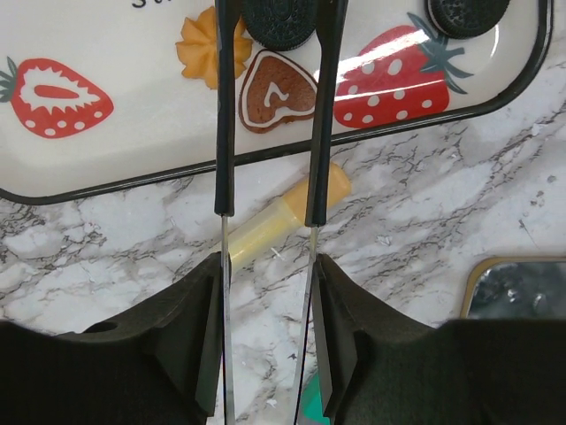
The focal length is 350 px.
**Question:** Fingertips to the orange flower at x=202, y=55, what's the distance?
A) 13 centimeters B) 8 centimeters
**Answer:** A)

**Question:** Euclidean distance, fingertips → the brown heart at x=279, y=91?
A) 11 centimeters B) 26 centimeters C) 41 centimeters D) 17 centimeters
**Answer:** A)

